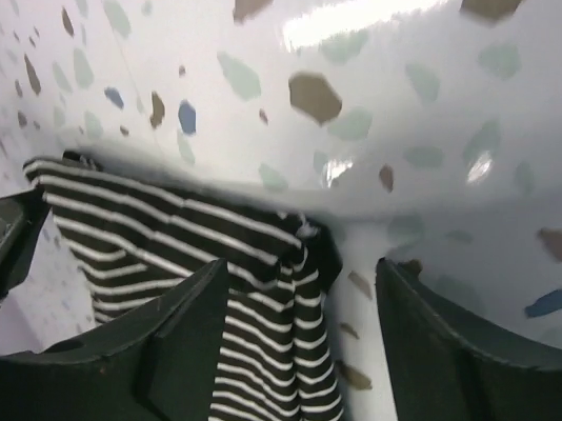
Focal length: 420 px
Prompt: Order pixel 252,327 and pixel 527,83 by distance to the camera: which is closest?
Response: pixel 527,83

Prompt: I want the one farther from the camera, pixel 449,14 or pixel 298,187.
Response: pixel 298,187

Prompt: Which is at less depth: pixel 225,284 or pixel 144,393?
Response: pixel 144,393

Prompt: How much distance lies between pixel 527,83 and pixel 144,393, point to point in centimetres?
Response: 10.6

